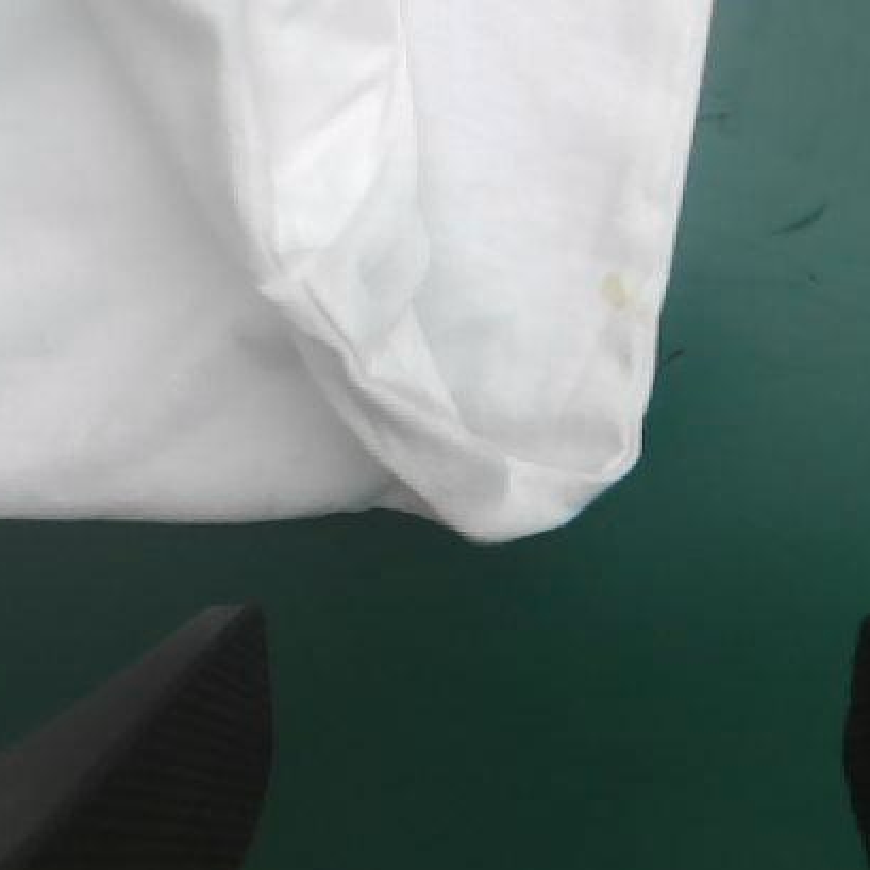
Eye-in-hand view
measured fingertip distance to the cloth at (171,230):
10.0 centimetres.
